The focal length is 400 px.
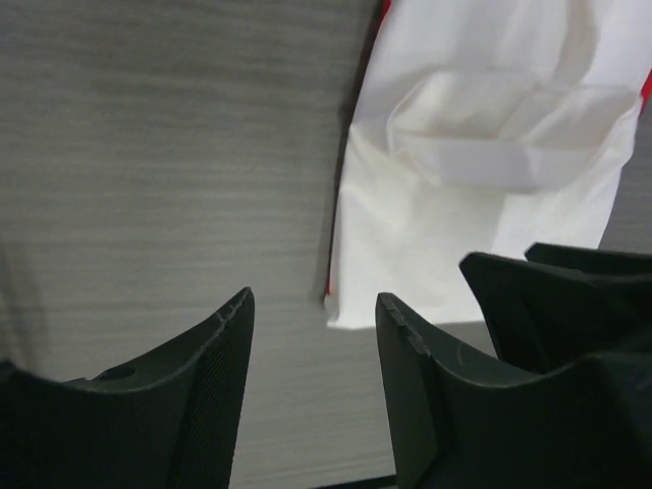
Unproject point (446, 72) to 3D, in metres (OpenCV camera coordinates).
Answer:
(0.077, -0.113, 0.257)

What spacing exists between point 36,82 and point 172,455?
0.224 m

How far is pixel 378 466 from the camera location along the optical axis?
42.5 centimetres

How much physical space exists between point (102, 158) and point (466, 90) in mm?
232

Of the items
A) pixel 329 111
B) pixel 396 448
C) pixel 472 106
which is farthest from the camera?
pixel 472 106

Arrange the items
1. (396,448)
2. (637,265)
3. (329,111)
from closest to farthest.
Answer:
1. (396,448)
2. (637,265)
3. (329,111)

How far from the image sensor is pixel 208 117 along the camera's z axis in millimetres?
235

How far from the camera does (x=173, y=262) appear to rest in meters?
0.268

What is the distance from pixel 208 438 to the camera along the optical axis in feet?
0.274

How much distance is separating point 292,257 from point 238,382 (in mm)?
175

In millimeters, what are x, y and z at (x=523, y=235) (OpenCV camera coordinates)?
(155, -9, 315)

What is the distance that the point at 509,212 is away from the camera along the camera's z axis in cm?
30.7

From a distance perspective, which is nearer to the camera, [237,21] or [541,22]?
[237,21]

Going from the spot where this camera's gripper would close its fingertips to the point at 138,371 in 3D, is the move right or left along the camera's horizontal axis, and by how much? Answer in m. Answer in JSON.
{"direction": "left", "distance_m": 0.031}

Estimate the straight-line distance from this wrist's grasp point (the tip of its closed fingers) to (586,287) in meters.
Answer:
0.110

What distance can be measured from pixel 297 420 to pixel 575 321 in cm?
26.8

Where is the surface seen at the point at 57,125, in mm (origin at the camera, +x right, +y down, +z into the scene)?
(-148, -66, 217)

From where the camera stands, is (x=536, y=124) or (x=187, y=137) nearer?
(x=187, y=137)

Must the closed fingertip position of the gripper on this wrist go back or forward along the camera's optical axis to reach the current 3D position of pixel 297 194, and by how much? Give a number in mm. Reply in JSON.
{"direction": "forward", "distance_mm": 120}

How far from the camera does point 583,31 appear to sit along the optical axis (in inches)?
10.63

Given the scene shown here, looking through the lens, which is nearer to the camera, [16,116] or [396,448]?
[396,448]

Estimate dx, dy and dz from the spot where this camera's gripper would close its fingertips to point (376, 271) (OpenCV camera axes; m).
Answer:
(0.040, 0.000, 0.150)

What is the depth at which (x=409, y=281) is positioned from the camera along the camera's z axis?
30.6cm

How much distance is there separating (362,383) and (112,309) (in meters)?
0.217

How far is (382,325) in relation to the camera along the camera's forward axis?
128 mm

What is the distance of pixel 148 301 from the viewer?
0.275 metres

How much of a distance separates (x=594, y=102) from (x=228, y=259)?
28.5cm
